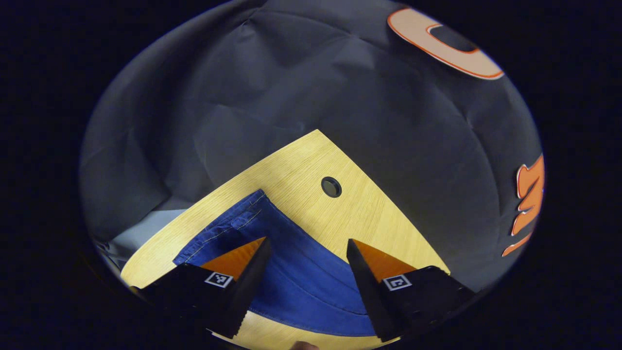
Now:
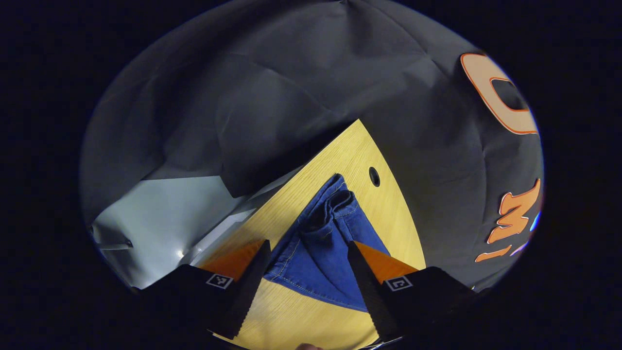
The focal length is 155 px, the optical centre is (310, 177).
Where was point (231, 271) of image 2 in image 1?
on the gripper
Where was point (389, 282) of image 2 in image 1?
on the gripper
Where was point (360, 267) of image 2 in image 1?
on the gripper
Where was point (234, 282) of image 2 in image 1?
on the gripper
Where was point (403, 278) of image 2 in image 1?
on the gripper
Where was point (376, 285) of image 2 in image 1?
on the gripper
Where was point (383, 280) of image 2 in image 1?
on the gripper
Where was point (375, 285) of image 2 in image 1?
on the gripper
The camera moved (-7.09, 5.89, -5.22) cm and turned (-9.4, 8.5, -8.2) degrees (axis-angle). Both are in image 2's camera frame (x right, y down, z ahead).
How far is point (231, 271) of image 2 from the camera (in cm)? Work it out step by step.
In image 1: it moves with the camera, so can't triangulate
Depth ~ 7.6 cm
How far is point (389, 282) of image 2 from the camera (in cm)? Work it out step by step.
In image 1: it moves with the camera, so can't triangulate
Depth ~ 6.2 cm
